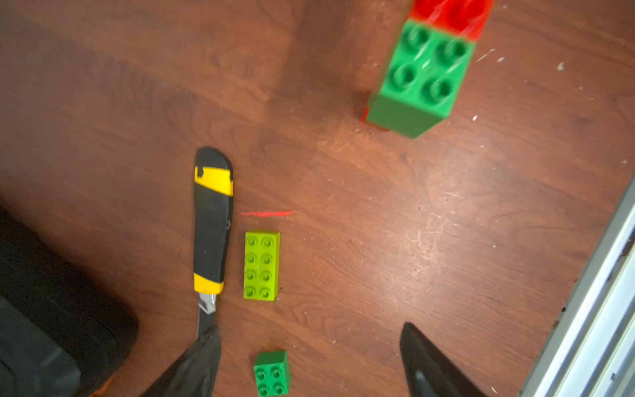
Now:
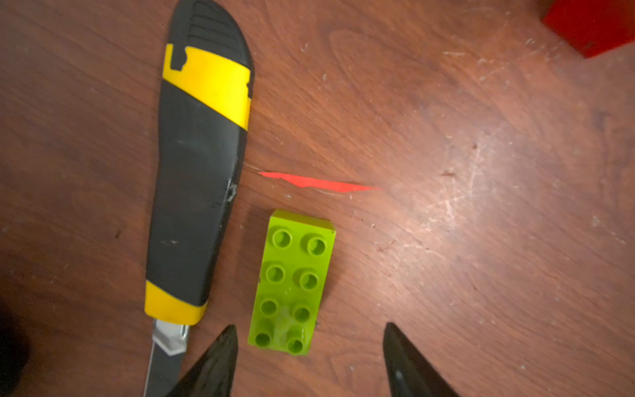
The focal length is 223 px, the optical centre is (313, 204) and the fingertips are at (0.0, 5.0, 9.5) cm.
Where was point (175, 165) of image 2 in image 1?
[203, 217]
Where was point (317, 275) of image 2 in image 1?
[270, 256]
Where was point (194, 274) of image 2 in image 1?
[216, 266]
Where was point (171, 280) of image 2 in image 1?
[205, 271]
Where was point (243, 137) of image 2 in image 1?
[231, 199]
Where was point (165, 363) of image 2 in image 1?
[206, 319]
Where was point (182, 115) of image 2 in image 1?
[204, 195]
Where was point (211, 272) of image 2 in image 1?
[223, 265]
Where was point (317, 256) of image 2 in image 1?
[269, 247]
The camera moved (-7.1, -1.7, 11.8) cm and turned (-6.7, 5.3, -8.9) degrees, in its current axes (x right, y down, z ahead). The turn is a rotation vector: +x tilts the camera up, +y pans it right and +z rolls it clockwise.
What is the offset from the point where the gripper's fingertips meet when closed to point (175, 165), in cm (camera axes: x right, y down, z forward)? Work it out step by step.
Match in image 1: (203, 217)
Lens distortion: small
Without the rotation = (203, 217) rotated by (6.7, -5.3, 8.9) degrees = (177, 171)
Shift in y = 171 - 165 = 6 px, too small to triangulate
Depth by eye ≈ 10.4 cm
Right of the camera = (x - centre x) · depth / focal length = (175 - 313) · 10.4 / 223 = -6.4 cm
Down from the camera = (y - centre y) · depth / focal length = (165 - 204) · 10.4 / 223 = -1.8 cm
From the fingertips = (right, down, depth) - fingertips = (-6.4, -1.8, 10.4) - (0.0, 5.0, 9.5) = (-6.4, -6.8, 0.9) cm
Between the fingers? no
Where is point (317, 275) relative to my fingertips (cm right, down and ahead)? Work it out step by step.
Match in image 1: (270, 256)
Lens distortion: small
Without the rotation = (270, 256) rotated by (6.7, -5.3, 8.9) degrees = (244, 221)
Shift in x = 244 - 317 = -73 px
Pixels from centre = 244 - 313 = -69 px
Depth = (focal length · move right - pixels from centre · move ahead) / shift = (223 · (-7.1) - (-69) · 11.8) / (-73) = (-1583.3 - (-814.2)) / (-73) = -769.1 / (-73) = 10.5 cm
Right of the camera ≈ 0.2 cm
Down from the camera ≈ 3.1 cm
From the fingertips = (right, down, depth) - fingertips = (0.2, 3.1, 10.5) - (0.0, 5.0, 9.5) = (0.2, -1.9, 1.0) cm
Between the fingers? no
